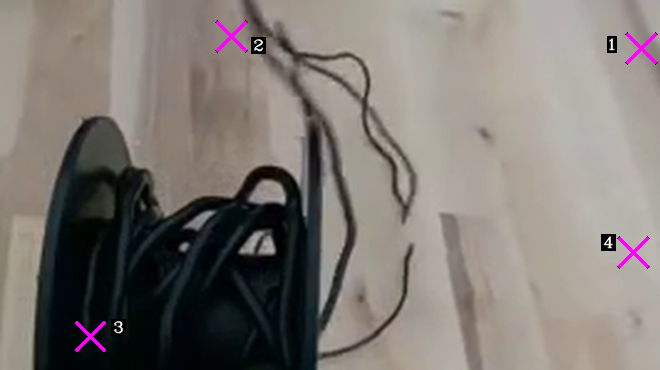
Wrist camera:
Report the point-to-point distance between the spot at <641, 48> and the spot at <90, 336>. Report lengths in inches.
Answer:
20.6 inches
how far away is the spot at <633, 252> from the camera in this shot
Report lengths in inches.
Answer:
18.4 inches
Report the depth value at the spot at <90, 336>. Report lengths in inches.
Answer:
4.6 inches
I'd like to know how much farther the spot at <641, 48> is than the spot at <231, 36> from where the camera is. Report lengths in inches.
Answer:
3.7 inches
